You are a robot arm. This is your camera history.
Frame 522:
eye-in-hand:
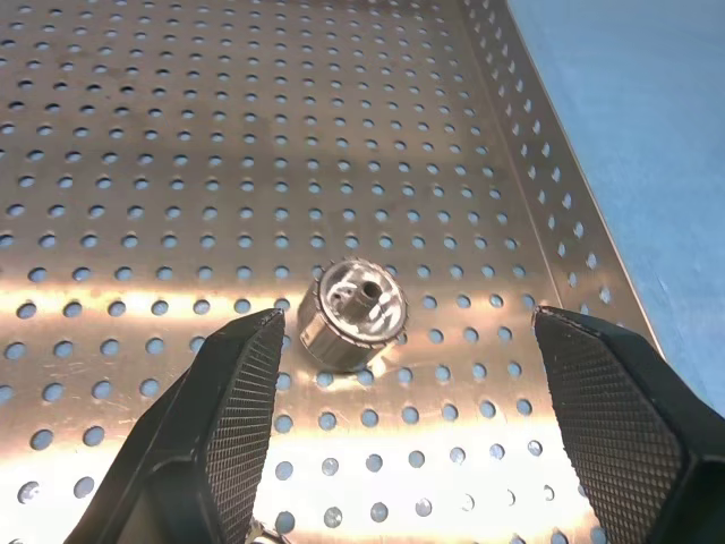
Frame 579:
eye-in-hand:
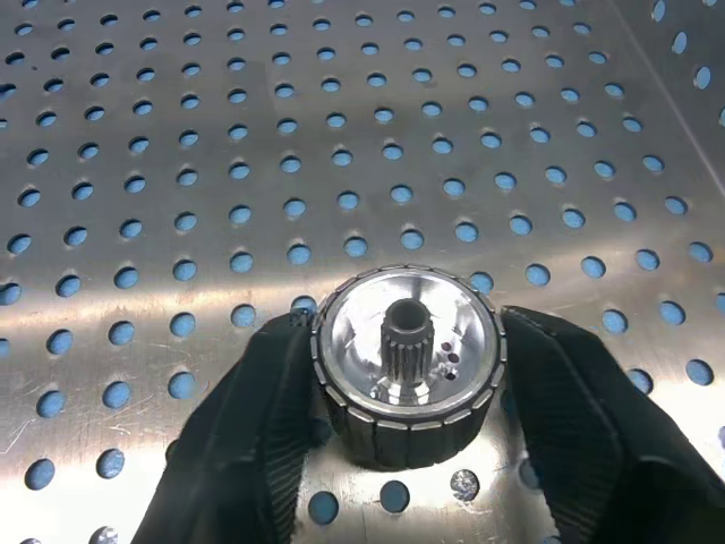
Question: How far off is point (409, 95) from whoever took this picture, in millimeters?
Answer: 149 mm.

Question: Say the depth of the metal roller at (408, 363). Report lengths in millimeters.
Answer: 84 mm.

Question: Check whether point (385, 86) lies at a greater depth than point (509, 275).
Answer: Yes.

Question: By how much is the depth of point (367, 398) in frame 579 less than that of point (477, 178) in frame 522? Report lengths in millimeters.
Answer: 162 mm.

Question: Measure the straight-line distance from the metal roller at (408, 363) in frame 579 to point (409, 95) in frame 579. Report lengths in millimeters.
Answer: 101 mm.

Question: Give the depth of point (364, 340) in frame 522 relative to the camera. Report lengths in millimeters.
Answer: 151 mm.

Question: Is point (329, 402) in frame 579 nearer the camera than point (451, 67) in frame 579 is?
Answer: Yes.

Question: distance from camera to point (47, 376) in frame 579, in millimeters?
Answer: 108 mm.

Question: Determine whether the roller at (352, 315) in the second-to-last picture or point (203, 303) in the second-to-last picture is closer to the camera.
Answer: The roller at (352, 315) in the second-to-last picture.

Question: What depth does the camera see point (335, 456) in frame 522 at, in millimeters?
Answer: 165 mm.

